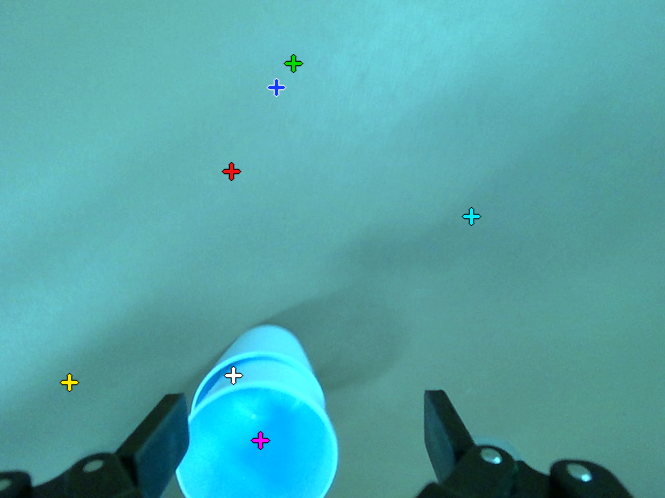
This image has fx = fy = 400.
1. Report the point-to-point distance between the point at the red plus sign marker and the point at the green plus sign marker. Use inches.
3.4 inches
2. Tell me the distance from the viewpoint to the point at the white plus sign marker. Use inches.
8.4 inches
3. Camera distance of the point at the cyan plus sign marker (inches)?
12.1 inches
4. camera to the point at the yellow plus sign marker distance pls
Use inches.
11.6 inches
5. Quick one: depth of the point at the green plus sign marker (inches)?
11.1 inches
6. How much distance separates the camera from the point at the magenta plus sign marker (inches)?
10.1 inches
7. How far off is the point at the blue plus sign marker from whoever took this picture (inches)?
11.1 inches
